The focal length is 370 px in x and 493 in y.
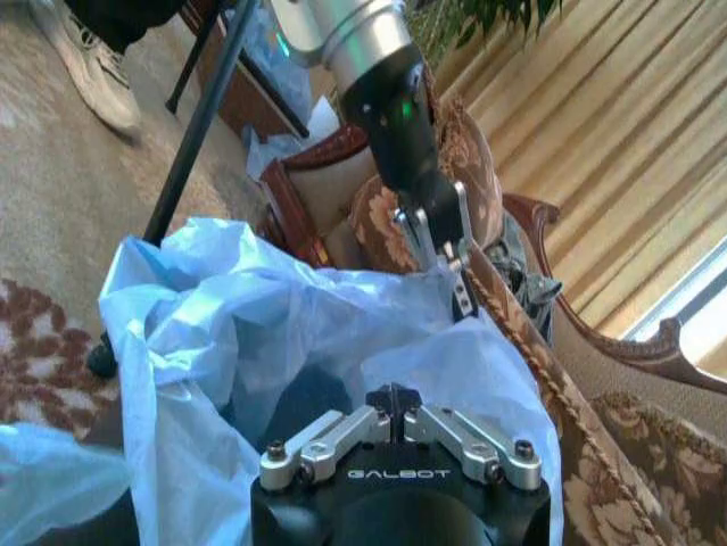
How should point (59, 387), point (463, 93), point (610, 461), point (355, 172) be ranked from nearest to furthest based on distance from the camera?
1. point (59, 387)
2. point (610, 461)
3. point (355, 172)
4. point (463, 93)

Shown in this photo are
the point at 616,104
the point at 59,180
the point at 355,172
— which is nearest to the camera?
the point at 59,180

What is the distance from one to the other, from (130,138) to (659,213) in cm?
249.7

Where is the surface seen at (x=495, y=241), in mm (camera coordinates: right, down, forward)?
(516, -91, 1440)

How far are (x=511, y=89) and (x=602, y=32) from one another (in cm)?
56.3

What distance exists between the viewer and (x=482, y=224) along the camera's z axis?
1071 mm

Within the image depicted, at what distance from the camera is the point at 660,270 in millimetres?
2004

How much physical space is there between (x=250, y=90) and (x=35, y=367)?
123.1 centimetres

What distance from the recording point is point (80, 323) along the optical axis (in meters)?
0.48

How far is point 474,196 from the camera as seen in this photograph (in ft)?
3.37

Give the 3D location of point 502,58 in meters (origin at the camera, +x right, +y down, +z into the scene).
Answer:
(0.950, -1.099, 2.526)

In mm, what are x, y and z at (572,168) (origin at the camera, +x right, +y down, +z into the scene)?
(1301, -484, 2281)

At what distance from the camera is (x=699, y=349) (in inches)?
75.12

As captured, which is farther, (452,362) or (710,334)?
(710,334)

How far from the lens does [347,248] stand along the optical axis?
1003mm

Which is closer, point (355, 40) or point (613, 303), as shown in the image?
point (355, 40)

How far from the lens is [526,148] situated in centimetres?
242.6

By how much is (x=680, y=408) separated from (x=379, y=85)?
5.686 feet

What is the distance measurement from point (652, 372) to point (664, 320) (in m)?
0.20

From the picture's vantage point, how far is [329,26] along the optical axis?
26.4 cm

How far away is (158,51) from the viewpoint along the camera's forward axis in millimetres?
1266

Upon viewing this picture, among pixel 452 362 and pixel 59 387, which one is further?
pixel 59 387

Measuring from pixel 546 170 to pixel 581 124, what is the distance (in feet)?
0.92
